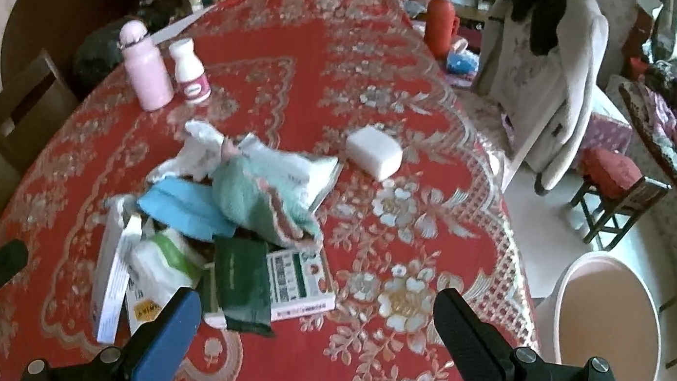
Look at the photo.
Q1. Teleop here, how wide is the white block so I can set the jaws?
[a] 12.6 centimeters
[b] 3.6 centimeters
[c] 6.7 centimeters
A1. c

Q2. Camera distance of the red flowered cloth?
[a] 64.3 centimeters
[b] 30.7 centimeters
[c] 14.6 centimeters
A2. b

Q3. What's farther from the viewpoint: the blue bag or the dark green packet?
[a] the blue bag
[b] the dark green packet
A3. a

